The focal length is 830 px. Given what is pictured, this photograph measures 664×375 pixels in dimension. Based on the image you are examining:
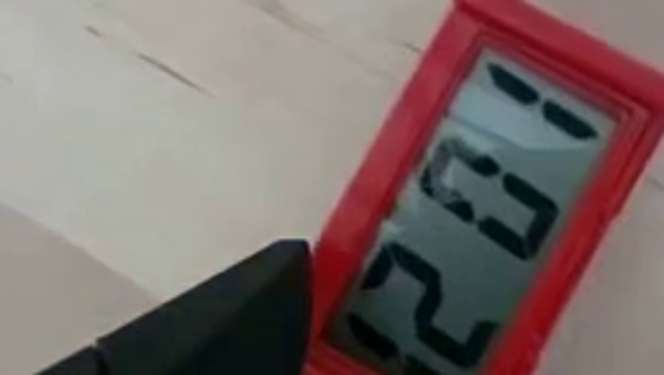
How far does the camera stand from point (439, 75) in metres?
0.116

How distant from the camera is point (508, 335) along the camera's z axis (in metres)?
0.113

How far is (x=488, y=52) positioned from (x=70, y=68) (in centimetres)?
7.1

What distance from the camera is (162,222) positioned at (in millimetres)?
139

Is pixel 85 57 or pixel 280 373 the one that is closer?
pixel 280 373

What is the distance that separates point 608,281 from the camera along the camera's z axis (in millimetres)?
121

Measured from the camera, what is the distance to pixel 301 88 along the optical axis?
0.135m

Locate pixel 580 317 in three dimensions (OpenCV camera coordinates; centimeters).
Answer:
(3.7, 1.9, 12.2)

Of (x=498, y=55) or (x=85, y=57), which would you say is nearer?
(x=498, y=55)

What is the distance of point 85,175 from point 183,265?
2.2cm

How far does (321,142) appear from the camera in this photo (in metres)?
0.134

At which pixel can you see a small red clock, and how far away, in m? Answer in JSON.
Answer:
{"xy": [480, 227], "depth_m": 0.114}

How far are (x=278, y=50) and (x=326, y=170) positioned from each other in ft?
0.069

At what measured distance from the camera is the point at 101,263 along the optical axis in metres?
0.141

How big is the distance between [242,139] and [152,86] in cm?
1.8

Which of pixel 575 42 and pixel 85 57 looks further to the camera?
pixel 85 57

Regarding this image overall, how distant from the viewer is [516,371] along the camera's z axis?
11.2 cm

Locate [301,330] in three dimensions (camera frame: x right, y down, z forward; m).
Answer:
(-0.003, 0.017, 0.105)
